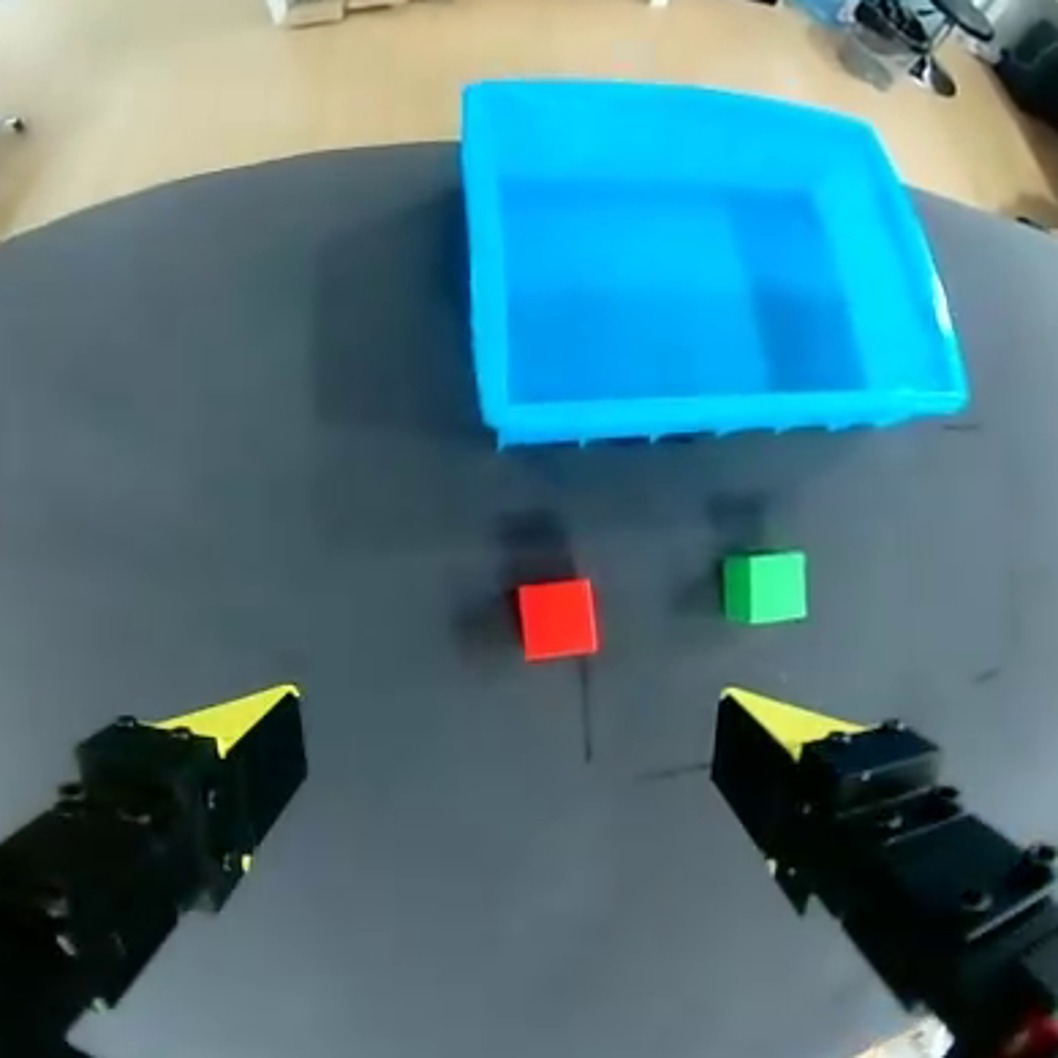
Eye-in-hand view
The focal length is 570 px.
Would the blue plastic box at <703, 259> sit on the right once the photo is rotated through 180 degrees?
no
Splitting the picture with one vertical line so the green cube at <762, 583> and the small red cube at <556, 613> land on different sides, which side gets the green cube at <762, 583>: left or right?
right
To separate the green cube at <762, 583> from the small red cube at <556, 613> by inserting the gripper between them, on which side of the small red cube at <556, 613> does it enter in the image, right or left?
right
